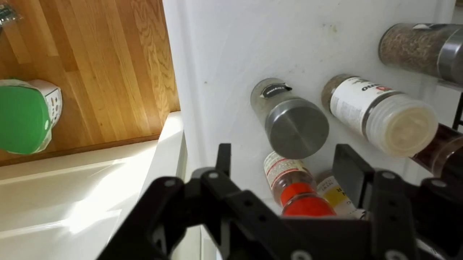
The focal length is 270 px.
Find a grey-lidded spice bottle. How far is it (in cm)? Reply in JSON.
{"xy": [287, 117], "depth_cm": 19.1}
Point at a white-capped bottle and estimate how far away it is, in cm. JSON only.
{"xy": [379, 111], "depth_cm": 19.6}
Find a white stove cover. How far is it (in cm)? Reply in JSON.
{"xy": [217, 108], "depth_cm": 27.7}
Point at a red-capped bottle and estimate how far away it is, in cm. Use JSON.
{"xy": [308, 198], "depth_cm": 22.5}
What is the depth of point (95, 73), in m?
1.164
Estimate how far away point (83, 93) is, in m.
1.195
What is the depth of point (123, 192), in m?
0.937
